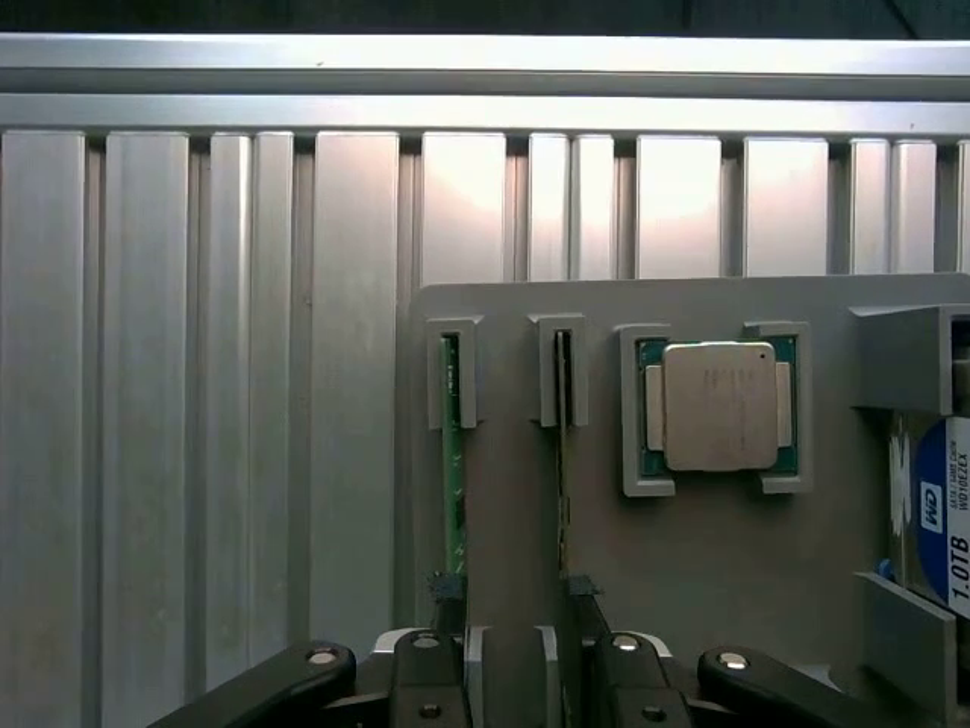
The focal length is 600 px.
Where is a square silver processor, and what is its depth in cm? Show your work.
Position in the image: (719, 382)
Endpoints: (720, 343), (720, 470)
Size in the image = 470 - 343 = 127 px
True size: about 4.3 cm
Depth = focal length * true size / size in the image = 600 * 4.3 / 127 = 20.3 cm
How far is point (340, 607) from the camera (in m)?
0.219
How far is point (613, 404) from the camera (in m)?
0.212
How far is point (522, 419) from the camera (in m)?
0.214
